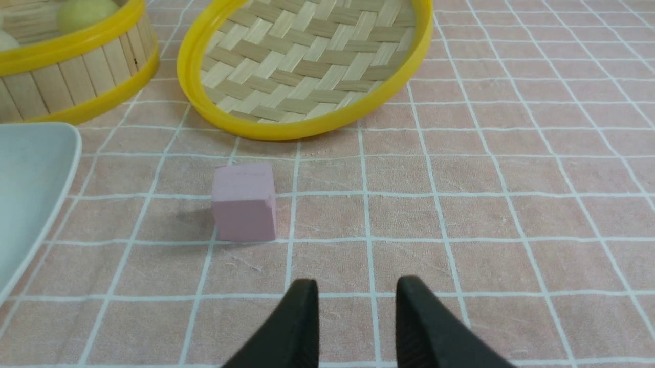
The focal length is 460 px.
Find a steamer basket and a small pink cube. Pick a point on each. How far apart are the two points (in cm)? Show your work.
Steamer basket: at (294, 64), depth ≈ 42.1 cm
Small pink cube: at (244, 185), depth ≈ 27.1 cm
Offset across the image ≈ 11.3 cm
Depth offset = 42.1 − 27.1 = 15.0 cm
Straight-line distance = √(offset across the image² + depth offset²) = √(11.3² + 15.0²) = 18.8 cm
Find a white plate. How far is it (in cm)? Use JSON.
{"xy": [39, 144], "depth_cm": 33.2}
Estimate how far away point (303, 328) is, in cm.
8.9
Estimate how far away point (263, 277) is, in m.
0.27
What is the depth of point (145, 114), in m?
0.39
